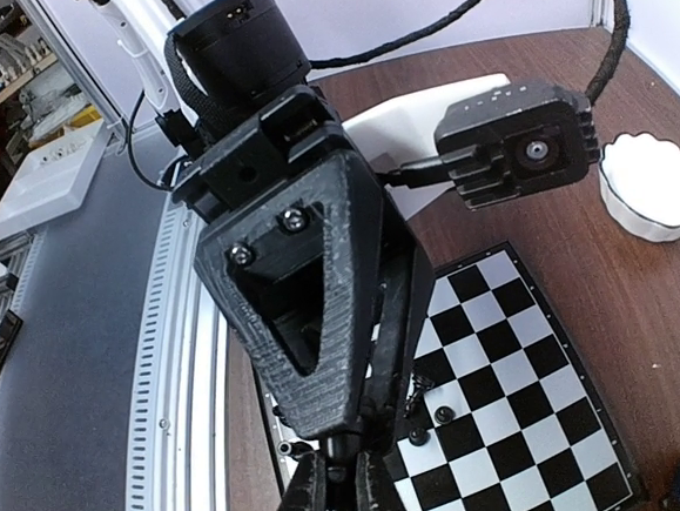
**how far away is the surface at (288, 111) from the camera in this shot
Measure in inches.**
Around 4.9 in

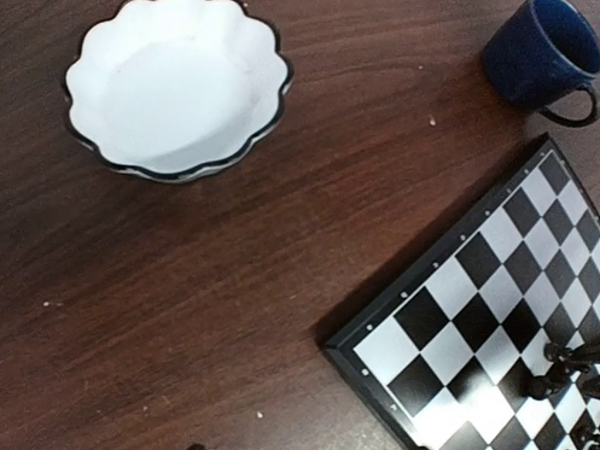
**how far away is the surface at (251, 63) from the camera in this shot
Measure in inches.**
Around 10.4 in

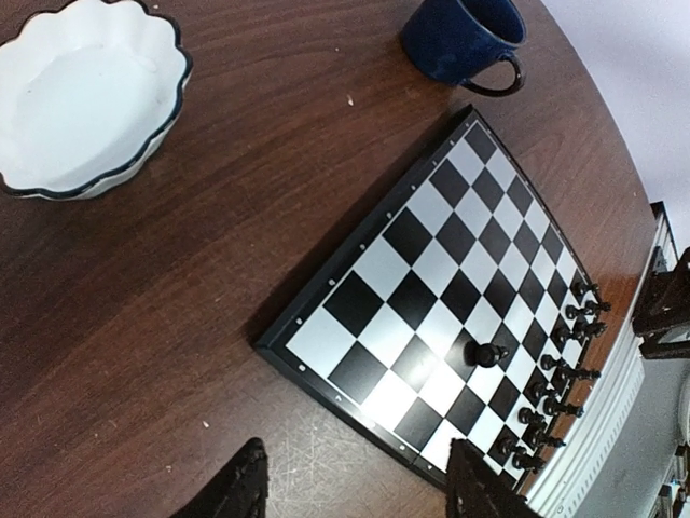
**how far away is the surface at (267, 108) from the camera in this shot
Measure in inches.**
Around 9.3 in

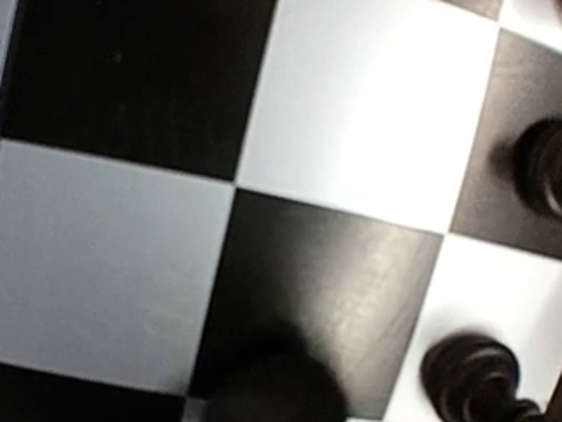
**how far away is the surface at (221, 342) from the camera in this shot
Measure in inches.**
Around 3.2 in

